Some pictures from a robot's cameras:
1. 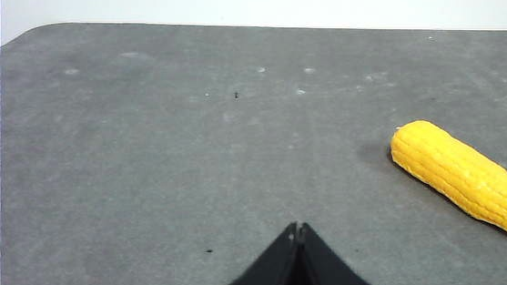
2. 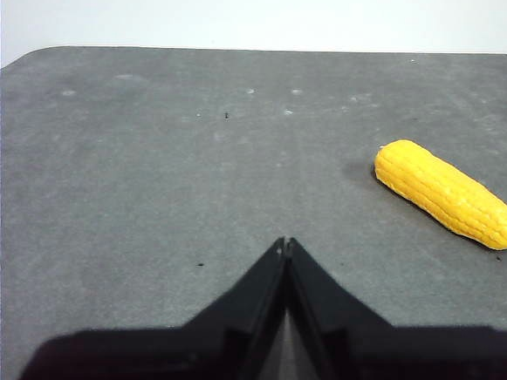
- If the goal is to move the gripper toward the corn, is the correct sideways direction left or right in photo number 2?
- Right.
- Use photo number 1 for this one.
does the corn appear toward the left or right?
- Right.
